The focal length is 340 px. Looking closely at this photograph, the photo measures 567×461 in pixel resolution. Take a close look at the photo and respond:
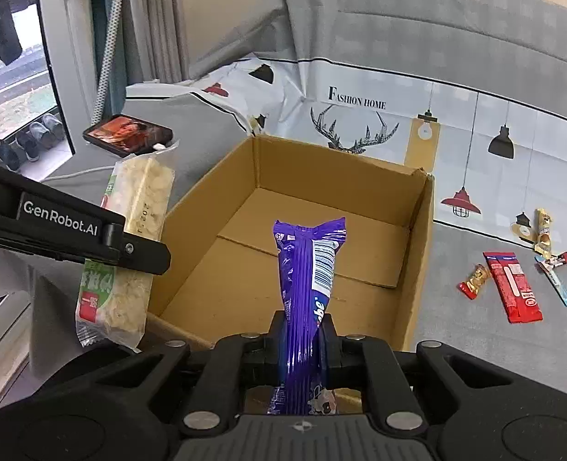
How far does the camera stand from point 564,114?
499 mm

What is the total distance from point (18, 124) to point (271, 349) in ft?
9.18

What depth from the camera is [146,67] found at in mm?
799

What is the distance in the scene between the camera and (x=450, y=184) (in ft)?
2.00

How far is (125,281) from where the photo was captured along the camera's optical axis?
177 mm

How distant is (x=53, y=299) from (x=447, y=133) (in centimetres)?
70.3

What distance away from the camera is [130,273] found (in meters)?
0.18

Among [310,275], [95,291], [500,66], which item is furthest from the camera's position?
[500,66]

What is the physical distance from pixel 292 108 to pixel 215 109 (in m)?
0.21

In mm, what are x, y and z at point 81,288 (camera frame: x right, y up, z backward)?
(-123, -34, -182)

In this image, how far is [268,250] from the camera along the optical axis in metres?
0.47

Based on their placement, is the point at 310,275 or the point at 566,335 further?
the point at 566,335

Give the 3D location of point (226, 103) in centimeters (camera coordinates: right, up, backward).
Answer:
(-9.9, 21.8, -55.9)

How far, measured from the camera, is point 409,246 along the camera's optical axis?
1.551ft

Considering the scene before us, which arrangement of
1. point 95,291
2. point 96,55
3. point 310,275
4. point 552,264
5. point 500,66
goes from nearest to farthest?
point 310,275 → point 95,291 → point 552,264 → point 500,66 → point 96,55

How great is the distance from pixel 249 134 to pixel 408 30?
0.39 metres

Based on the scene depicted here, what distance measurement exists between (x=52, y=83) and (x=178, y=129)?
78.9 centimetres

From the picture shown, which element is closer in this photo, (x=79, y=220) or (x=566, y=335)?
(x=79, y=220)

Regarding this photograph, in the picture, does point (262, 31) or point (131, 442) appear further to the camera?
point (262, 31)

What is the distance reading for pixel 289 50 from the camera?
0.70 meters

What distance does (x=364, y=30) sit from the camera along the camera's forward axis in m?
0.62

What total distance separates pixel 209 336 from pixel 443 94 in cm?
60.8

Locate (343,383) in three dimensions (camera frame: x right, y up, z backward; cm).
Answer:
(1.7, -4.3, -9.0)
